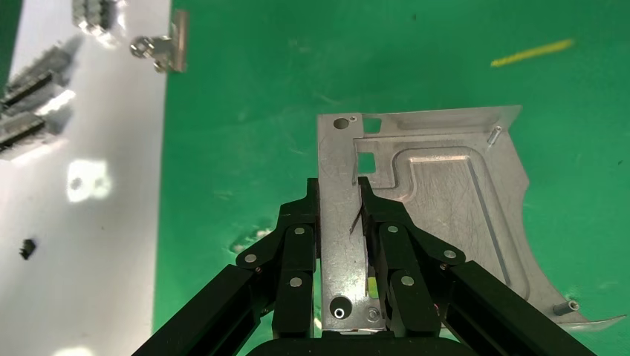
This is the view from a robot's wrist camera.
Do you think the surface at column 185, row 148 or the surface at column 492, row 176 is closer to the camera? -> surface at column 492, row 176
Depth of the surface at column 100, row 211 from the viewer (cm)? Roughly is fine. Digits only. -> 45
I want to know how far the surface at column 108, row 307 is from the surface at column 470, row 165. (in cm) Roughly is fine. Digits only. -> 45
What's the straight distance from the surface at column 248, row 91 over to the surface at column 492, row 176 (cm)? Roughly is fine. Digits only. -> 21
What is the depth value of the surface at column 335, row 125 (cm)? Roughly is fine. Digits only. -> 18
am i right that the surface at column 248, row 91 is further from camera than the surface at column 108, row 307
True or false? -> false
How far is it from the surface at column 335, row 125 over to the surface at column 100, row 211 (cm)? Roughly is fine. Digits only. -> 43
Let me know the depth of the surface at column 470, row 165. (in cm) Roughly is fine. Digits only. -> 18
